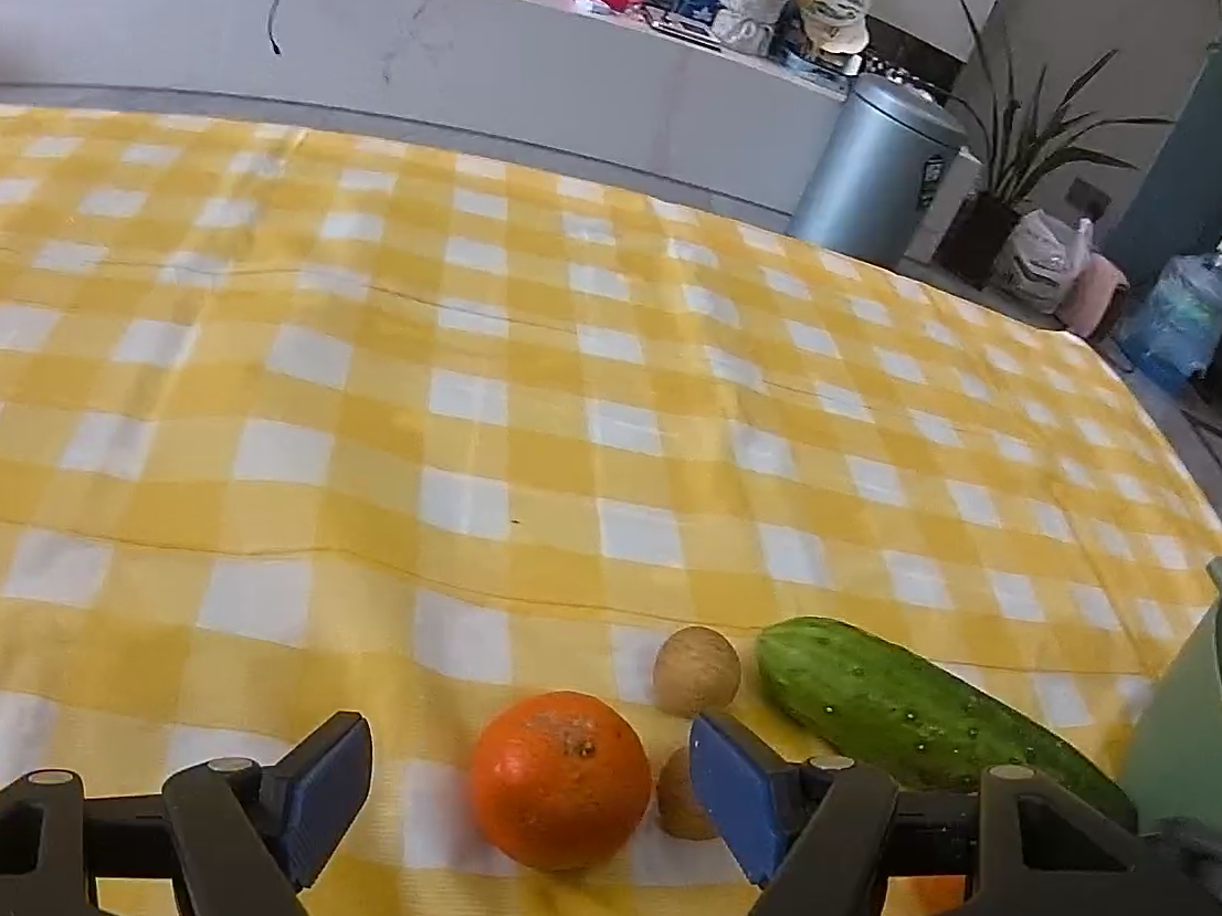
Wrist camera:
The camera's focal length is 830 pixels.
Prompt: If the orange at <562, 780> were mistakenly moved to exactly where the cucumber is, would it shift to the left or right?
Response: Right.

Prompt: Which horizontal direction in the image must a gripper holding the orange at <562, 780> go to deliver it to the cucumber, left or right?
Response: Right.

